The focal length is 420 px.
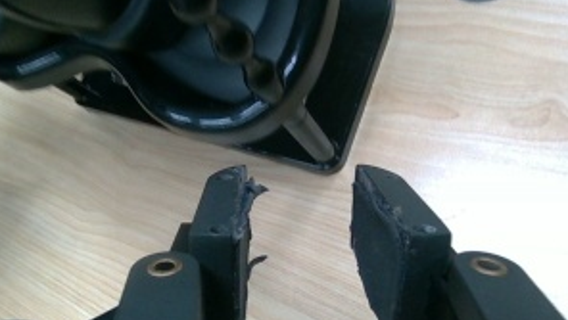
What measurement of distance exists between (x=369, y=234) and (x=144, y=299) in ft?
0.16

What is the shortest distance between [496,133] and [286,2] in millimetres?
153

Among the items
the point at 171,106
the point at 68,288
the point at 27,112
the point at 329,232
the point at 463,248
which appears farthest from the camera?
the point at 27,112

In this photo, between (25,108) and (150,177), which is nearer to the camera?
(150,177)

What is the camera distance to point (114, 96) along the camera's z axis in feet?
1.22

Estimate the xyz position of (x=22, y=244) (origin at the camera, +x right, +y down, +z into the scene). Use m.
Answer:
(-0.245, 0.079, 0.375)

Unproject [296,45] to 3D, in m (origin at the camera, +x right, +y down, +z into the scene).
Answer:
(0.005, -0.051, 0.187)

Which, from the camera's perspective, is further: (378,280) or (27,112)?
(27,112)

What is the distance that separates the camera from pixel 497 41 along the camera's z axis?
274 millimetres

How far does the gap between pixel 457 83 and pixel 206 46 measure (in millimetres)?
162

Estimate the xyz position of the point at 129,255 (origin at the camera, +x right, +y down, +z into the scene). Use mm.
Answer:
(-124, 77, 327)

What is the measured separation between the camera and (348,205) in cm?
27.6

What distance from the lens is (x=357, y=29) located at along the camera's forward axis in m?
0.30

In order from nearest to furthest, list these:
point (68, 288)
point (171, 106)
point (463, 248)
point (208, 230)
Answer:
1. point (208, 230)
2. point (171, 106)
3. point (463, 248)
4. point (68, 288)

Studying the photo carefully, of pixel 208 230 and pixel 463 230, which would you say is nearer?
pixel 208 230

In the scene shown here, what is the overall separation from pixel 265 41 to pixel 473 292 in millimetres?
157

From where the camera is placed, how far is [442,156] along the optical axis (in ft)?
0.87

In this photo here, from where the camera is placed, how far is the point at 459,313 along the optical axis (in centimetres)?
6.7

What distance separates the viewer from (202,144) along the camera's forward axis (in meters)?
0.33

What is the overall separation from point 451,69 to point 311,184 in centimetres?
11.9

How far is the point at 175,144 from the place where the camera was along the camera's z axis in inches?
13.53

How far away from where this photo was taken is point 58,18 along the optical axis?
0.19 m

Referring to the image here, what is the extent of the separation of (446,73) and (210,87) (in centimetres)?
15.9
